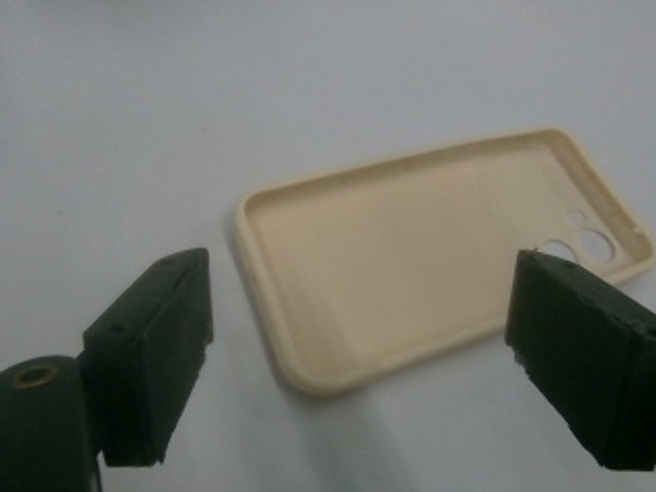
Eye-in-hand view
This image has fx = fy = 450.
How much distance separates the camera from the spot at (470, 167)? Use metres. ~0.211 metres.
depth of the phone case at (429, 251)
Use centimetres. ~18.5 centimetres.
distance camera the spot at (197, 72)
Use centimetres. ~20.7 centimetres.
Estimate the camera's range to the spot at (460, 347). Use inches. ~6.6 inches.
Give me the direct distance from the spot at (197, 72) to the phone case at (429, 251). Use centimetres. ~13.4 centimetres.
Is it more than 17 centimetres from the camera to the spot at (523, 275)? Nope.
